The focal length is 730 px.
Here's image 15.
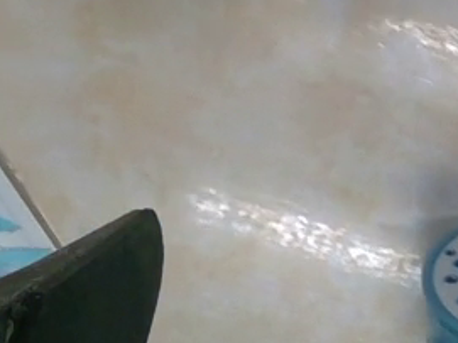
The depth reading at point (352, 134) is 9.2 inches.
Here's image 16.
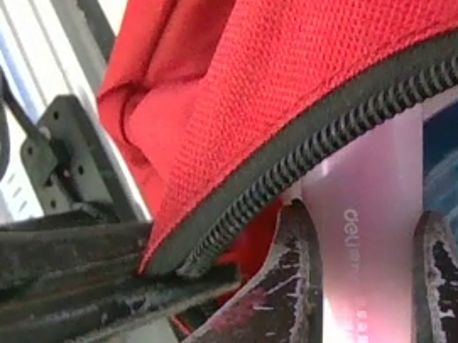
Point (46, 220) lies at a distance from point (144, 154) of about 5.5 inches.
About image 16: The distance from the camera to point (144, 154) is 12.9 inches.
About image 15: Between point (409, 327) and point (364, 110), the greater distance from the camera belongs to point (409, 327).
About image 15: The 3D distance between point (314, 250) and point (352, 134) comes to 1.9 inches.
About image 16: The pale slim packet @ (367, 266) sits 4.2 inches from the camera.
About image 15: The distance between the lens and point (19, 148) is 10.0 inches.
